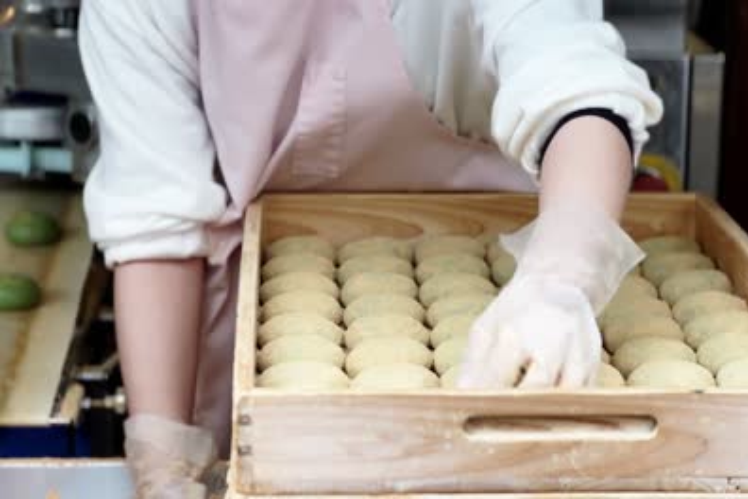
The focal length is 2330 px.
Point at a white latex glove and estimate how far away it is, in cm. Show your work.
Pixel: (550, 303)
Edge pixels: (499, 386), (603, 214)
Size in pixels = √((603 - 499)² + (386 - 214)²) = 201 px
True size ≈ 15.8 cm
Depth = focal length · true size / size in pixels = 2330 · 15.8 / 201 = 183.2 cm
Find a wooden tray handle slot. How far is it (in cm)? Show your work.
Pixel: (560, 428)
Edge pixels: (463, 430), (656, 428)
Size in pixels = √((656 - 463)² + (430 - 428)²) = 193 px
True size ≈ 14.6 cm
Depth = focal length · true size / size in pixels = 2330 · 14.6 / 193 = 176.3 cm
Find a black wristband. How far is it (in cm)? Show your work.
Pixel: (597, 114)
Edge pixels: (546, 138), (626, 121)
Size in pixels = √((626 - 546)² + (138 - 121)²) = 82 px
True size ≈ 6.9 cm
Depth = focal length · true size / size in pixels = 2330 · 6.9 / 82 = 196.1 cm
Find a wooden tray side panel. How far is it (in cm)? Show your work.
Pixel: (448, 214)
Edge pixels: (267, 214), (694, 214)
Size in pixels = 694 - 267 = 427 px
True size ≈ 42.8 cm
Depth = focal length · true size / size in pixels = 2330 · 42.8 / 427 = 233.5 cm
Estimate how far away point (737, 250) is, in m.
2.170
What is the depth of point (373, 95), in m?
2.305
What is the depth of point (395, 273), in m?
2.214
